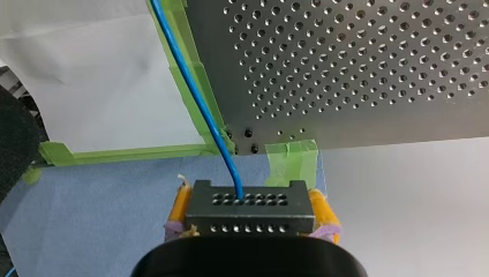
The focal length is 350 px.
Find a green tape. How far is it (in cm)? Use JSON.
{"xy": [292, 156], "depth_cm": 48.9}
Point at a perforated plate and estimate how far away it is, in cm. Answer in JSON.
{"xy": [347, 73], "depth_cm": 38.8}
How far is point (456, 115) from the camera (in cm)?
40.5
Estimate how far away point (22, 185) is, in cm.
66.7
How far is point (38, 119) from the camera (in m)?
0.578
